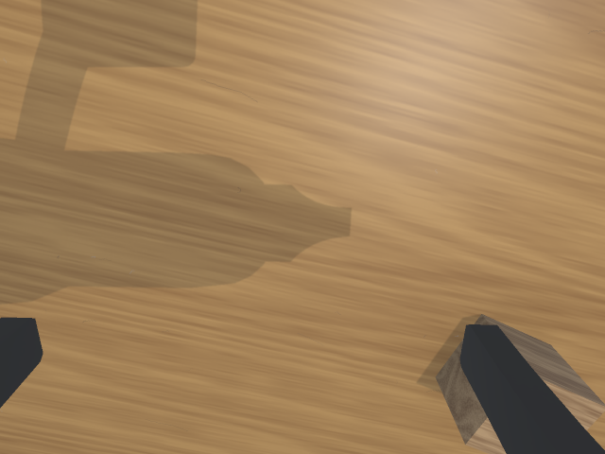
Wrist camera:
Query: To get point (44, 121) straight ahead of the gripper, up or down in its camera view? Use a full sentence.
Result: As shown by the wrist cam, the gripper reaches point (44, 121) in aim by moving up.
Query: How far off are the gripper fingertips from point (193, 201)? Use a full sentence.
Result: Point (193, 201) is located 3.6 in from the end effector's fingertips.
Query: With depth held fixed, what translation aligns the gripper with point (134, 91)? Use a full sentence.
Result: The in-plane displacement between the gripper axis and point (134, 91) amounts to 2.0 in left and 2.0 in up.
